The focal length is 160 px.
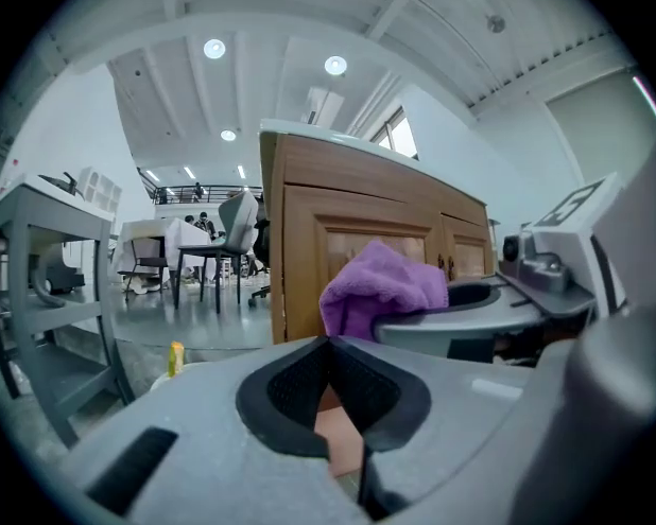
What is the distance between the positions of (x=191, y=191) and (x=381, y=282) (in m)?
7.376

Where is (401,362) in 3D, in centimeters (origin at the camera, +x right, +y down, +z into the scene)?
(3.4, 4.6, 6.3)

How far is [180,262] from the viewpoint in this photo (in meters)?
0.869

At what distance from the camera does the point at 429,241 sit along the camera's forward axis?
0.792ft

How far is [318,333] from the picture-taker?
0.171 metres

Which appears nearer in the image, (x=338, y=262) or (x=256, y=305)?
(x=338, y=262)

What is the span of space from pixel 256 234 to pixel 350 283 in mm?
1347

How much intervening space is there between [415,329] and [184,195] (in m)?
7.431

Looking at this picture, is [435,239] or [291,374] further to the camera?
[435,239]

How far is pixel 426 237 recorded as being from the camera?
24.1cm

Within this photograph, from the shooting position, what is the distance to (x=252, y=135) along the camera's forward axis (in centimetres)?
429.9

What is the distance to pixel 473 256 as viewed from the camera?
12.17 inches

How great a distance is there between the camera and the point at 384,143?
393.2cm

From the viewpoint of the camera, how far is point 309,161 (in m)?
0.175

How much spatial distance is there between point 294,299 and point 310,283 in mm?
24

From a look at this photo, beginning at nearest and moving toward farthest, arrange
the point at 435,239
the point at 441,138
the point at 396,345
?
1. the point at 396,345
2. the point at 435,239
3. the point at 441,138

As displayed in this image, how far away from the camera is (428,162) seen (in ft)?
8.011

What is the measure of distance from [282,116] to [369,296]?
597.6cm

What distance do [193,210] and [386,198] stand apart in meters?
6.706

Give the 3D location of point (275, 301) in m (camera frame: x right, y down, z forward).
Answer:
(-0.053, 0.040, 0.156)

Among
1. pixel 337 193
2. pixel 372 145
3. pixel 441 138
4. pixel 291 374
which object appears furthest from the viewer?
pixel 441 138

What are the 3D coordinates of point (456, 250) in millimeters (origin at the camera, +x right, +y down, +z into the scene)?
(266, -23, 279)
